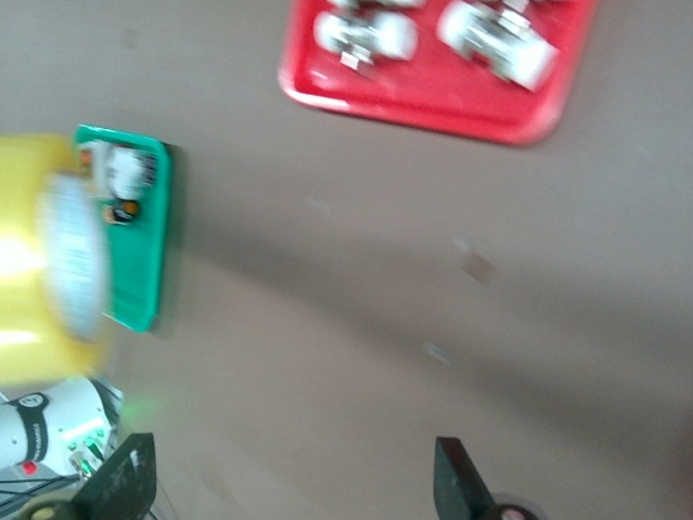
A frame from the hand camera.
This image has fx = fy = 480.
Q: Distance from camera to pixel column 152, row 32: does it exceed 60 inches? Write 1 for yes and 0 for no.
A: 0
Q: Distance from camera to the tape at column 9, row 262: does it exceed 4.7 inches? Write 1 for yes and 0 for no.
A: 1
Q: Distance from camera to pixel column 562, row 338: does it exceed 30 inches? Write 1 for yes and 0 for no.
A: 0
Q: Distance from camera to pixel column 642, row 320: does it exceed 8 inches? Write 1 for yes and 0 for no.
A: 1
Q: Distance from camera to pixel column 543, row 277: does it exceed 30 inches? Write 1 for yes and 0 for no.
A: 0
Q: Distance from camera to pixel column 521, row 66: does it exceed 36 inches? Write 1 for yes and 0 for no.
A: 0
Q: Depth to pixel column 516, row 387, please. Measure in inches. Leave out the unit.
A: 20.4
